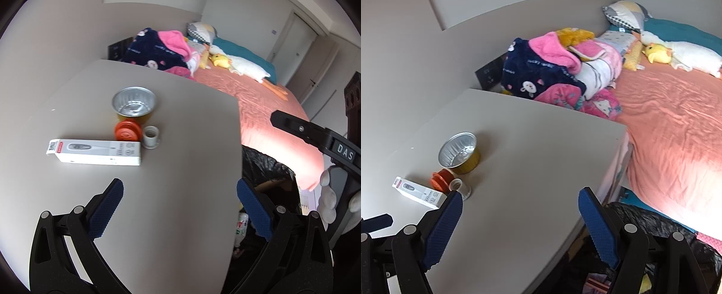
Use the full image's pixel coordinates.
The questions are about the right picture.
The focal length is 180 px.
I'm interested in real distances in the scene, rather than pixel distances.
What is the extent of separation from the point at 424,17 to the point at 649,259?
61.6cm

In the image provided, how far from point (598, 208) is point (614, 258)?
3.2 centimetres

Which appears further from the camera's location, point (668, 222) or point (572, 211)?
point (668, 222)

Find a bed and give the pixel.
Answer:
(693,134)

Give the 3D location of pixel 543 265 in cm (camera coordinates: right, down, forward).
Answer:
(0.7, 14.1, 18.6)

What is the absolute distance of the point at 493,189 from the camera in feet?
0.90

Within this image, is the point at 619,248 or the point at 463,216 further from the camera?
the point at 463,216

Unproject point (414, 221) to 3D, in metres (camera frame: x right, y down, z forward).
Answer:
(-0.221, 0.136, 0.248)

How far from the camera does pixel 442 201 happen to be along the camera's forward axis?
248 mm

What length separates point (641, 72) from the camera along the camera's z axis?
3.034 ft

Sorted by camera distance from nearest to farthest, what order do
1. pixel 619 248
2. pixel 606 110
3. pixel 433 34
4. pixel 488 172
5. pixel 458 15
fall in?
1. pixel 619 248
2. pixel 488 172
3. pixel 433 34
4. pixel 458 15
5. pixel 606 110

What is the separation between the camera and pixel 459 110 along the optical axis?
465mm

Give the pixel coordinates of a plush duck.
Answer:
(677, 58)

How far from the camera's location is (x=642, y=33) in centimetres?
109.4

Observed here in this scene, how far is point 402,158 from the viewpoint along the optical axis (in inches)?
14.91

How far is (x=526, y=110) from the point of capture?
39.4cm

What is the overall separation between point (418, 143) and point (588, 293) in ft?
1.92

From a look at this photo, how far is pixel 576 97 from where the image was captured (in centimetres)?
49.1

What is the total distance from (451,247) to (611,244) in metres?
0.24
